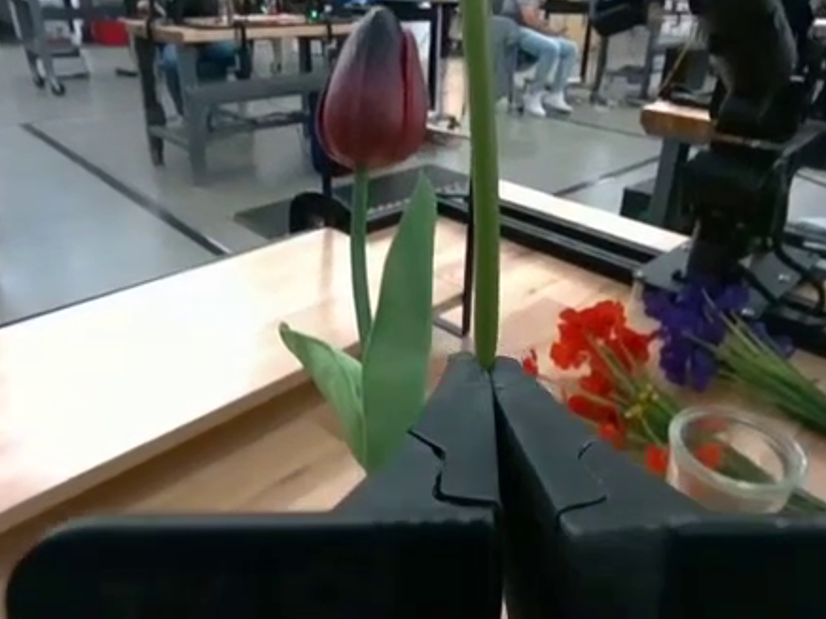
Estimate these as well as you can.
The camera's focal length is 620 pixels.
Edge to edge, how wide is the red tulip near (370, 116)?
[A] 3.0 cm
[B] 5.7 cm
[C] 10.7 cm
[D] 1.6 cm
[A] 3.0 cm

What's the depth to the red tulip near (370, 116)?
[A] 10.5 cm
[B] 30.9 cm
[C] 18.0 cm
[C] 18.0 cm

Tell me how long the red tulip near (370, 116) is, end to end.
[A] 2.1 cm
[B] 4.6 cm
[B] 4.6 cm

